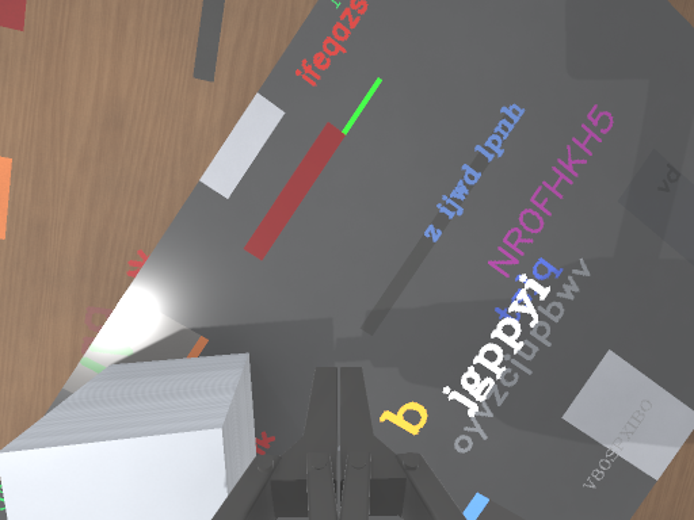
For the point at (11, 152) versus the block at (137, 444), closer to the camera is the block at (137, 444).
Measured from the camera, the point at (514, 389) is 19.8 cm away.
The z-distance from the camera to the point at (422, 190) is 17.8 cm.
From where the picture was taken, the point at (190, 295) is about 16.8 cm away.
